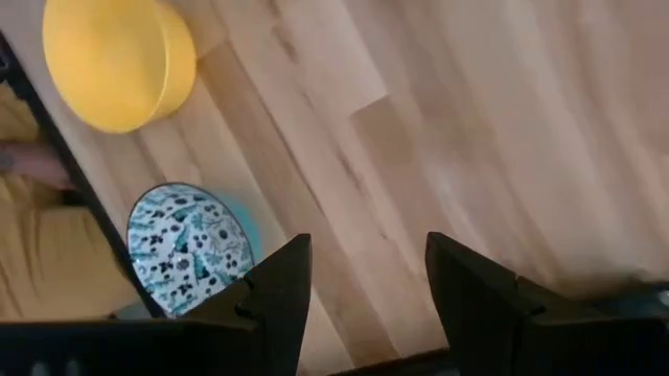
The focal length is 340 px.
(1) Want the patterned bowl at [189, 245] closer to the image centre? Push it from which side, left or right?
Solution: left
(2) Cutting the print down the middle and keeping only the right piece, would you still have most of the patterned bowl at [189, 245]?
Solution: no
